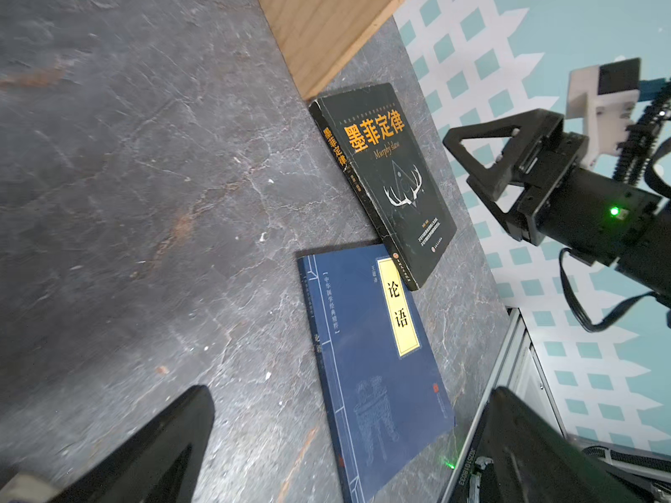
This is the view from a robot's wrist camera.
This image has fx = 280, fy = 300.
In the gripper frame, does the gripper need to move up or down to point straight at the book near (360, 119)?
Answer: up
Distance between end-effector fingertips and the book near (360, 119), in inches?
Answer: 11.2 inches
